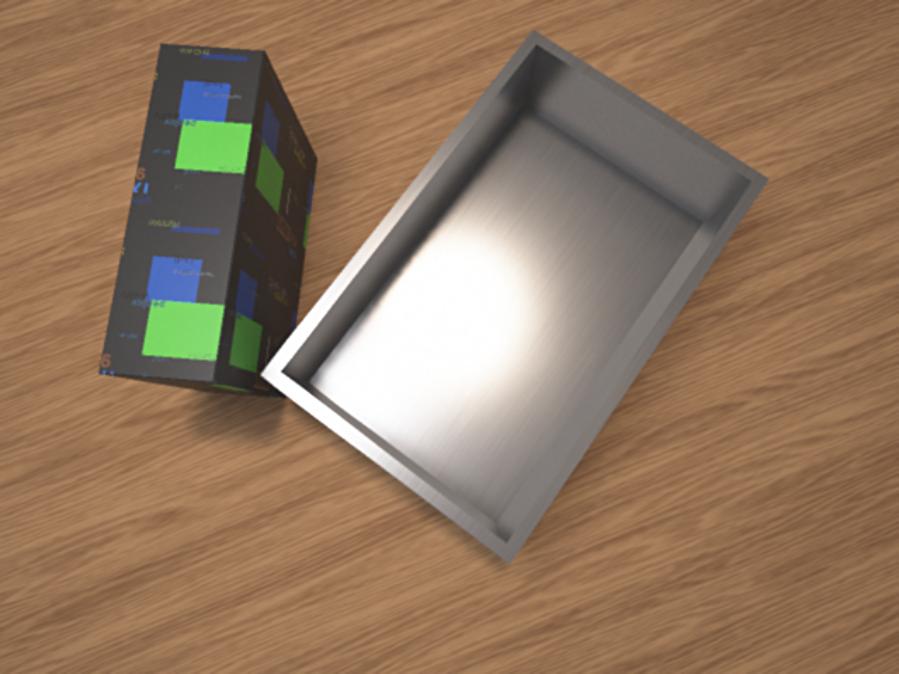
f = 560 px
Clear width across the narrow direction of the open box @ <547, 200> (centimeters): 16.4
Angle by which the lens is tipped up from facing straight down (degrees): 10
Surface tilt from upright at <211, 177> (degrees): 90
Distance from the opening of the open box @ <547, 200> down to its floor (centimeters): 6.8
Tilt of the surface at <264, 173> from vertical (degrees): 0
